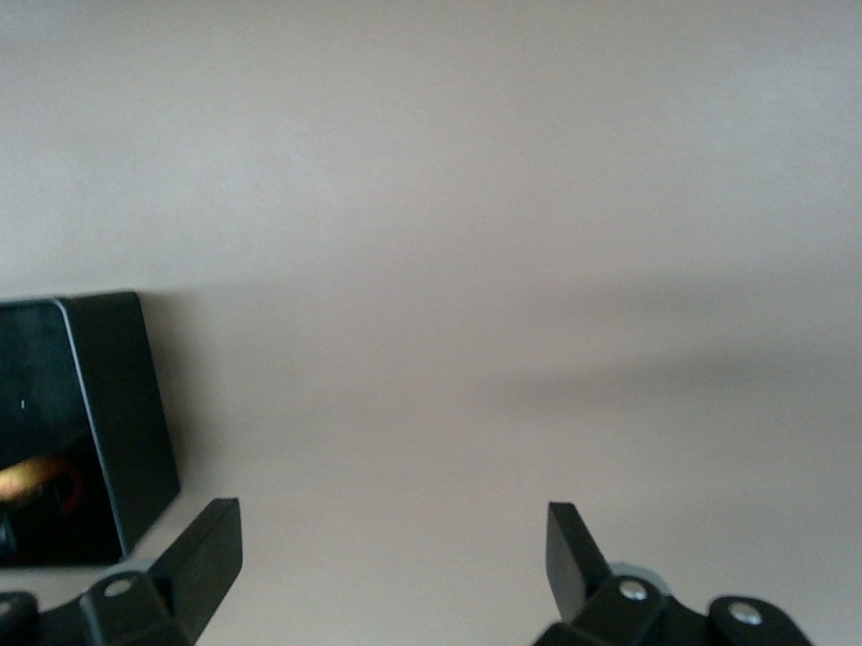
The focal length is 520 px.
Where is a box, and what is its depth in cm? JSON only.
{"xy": [88, 467], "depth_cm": 51.9}
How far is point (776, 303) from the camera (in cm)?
44.7
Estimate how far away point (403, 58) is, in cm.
43.2
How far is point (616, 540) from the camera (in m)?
0.508
